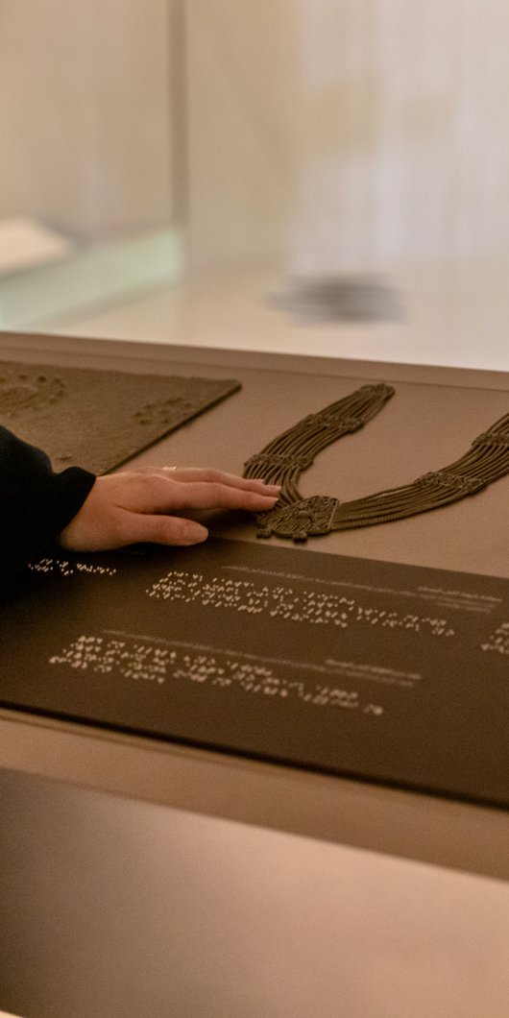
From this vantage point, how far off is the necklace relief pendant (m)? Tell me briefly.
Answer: Approximately 1.48 metres.
